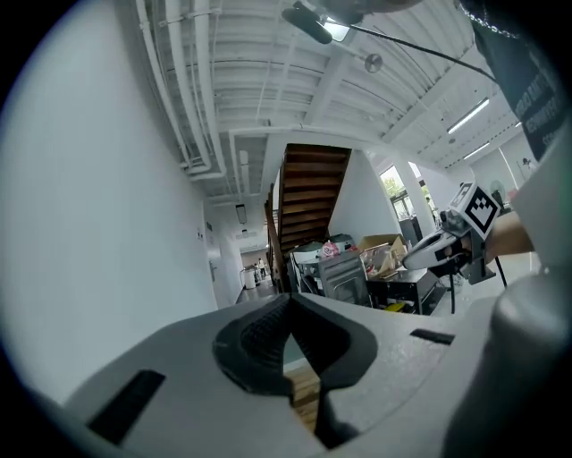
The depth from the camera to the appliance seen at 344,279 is 1.224 meters.
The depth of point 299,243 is 3.427 meters.
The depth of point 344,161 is 2.295 meters.
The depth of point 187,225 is 1.367 meters.
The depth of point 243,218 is 3.676 meters.
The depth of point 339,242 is 2.341 meters.
